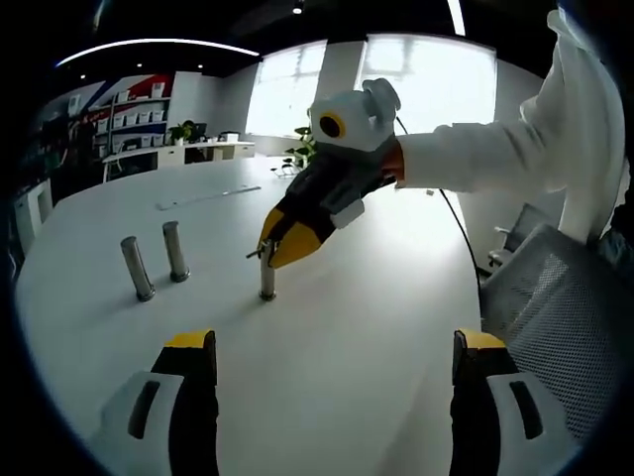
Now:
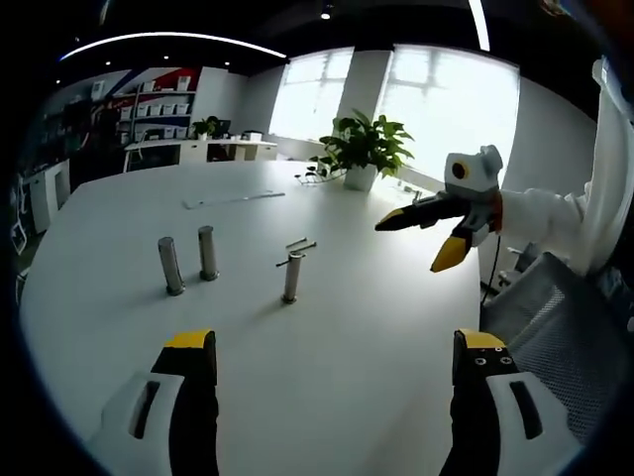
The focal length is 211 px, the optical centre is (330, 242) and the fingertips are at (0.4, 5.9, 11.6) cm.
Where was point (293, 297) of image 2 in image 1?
[272, 293]
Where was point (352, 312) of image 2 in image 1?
[337, 304]
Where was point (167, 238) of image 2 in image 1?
[131, 238]
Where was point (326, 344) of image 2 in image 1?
[312, 342]
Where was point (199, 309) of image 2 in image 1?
[173, 312]
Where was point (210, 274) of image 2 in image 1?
[180, 274]
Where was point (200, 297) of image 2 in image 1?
[172, 300]
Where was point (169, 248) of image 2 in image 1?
[133, 248]
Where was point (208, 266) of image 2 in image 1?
[177, 265]
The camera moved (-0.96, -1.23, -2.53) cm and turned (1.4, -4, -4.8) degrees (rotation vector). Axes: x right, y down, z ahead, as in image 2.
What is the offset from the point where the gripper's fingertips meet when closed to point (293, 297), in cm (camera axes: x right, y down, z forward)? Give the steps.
In image 1: (272, 293)
Lens distortion: too large to triangulate
Estimated depth ≈ 23.3 cm
Right of the camera ≈ -4.2 cm
Down from the camera ≈ 6.4 cm
Offset = (right, down, depth) - fingertips = (-4.2, 6.4, 23.3) - (0.4, 5.9, 11.6) = (-4.6, 0.5, 11.7) cm
Would the fingertips close on that exact spot? no
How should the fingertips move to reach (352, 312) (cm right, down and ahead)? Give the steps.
In image 1: (337, 304)
Lens distortion: small
Without the rotation = (337, 304) rotated by (-1.4, 4, 4.8) degrees = (346, 311)
Parallax in x = 346 - 352 = -6 px, too small to triangulate
Estimated depth ≈ 24.0 cm
Right of the camera ≈ 2.6 cm
Down from the camera ≈ 8.4 cm
Offset = (right, down, depth) - fingertips = (2.6, 8.4, 24.0) - (0.4, 5.9, 11.6) = (2.2, 2.5, 12.4) cm
Would the fingertips close on that exact spot? no
